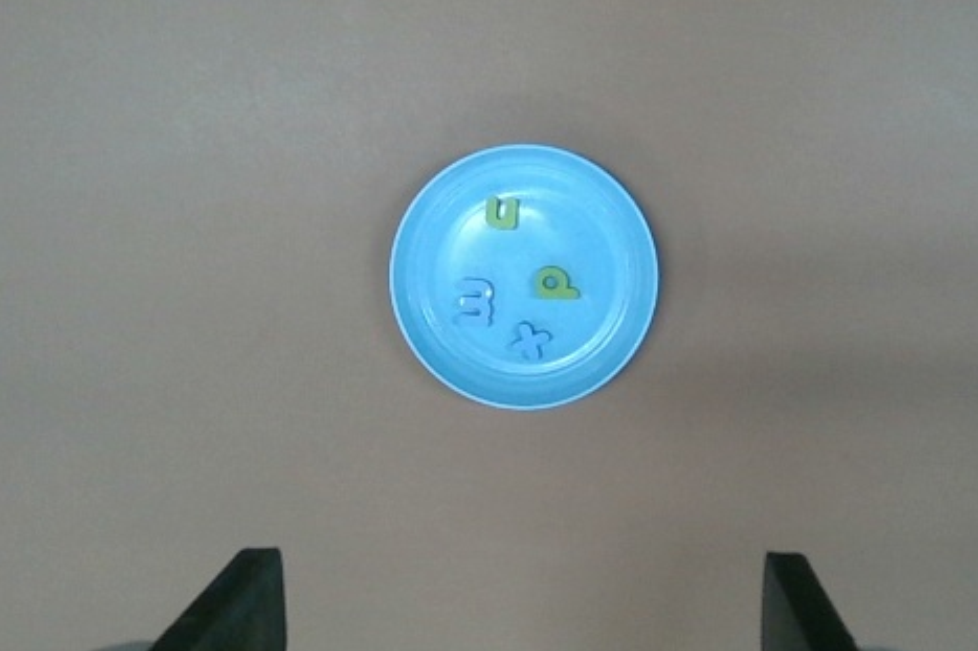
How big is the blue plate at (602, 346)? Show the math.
Physical span ≈ 20.0 cm
Edges: (390, 277), (658, 277)
Apparent span = 658 − 390 = 268 px
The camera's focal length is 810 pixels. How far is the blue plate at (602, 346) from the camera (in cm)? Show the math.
Distance = focal length × physical span / apparent span = 810 × 20.0 / 268 = 60.4 cm
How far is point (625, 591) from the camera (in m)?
0.669
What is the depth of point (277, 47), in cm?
60.4
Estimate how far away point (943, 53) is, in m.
0.613
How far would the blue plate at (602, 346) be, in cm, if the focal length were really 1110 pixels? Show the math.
Distance = focal length × physical span / apparent span = 1110 × 20.0 / 268 = 82.8 cm
